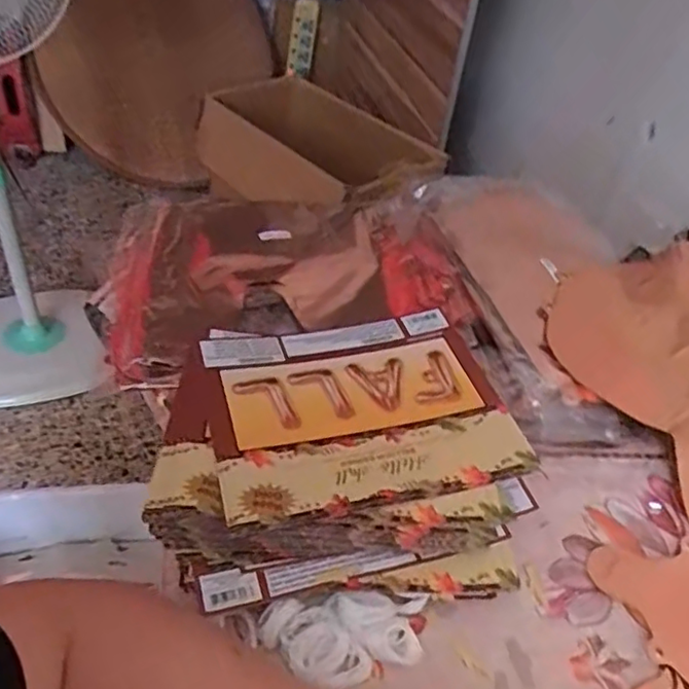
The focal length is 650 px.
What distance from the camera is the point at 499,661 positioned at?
376 mm

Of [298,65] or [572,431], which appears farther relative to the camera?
[298,65]

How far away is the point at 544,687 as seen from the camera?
36.5 centimetres

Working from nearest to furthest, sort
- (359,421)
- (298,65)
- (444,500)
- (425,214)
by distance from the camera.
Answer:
(444,500) < (359,421) < (425,214) < (298,65)

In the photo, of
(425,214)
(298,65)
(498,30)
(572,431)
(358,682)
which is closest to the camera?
(358,682)

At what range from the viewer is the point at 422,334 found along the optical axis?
1.634 feet

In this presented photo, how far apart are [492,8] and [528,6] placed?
0.064 m

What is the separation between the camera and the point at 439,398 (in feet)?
1.478

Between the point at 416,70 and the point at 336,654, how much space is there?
117.2 cm

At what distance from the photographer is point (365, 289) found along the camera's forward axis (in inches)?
23.27

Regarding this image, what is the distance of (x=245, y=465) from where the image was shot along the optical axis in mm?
390

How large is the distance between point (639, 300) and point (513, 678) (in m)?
0.338

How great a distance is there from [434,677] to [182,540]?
16.5 centimetres

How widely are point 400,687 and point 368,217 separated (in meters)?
0.435

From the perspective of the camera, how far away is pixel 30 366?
136.3 centimetres

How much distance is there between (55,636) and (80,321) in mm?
1269

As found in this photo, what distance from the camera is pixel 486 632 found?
0.389 metres

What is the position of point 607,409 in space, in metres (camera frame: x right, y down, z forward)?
(0.203, 0.051, 0.502)

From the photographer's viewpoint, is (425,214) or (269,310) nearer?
(269,310)

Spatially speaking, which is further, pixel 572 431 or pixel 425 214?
pixel 425 214

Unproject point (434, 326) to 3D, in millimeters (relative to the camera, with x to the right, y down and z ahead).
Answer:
(69, -13, 504)

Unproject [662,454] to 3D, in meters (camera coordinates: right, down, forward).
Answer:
(0.249, 0.086, 0.506)

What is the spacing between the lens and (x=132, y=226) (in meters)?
0.624
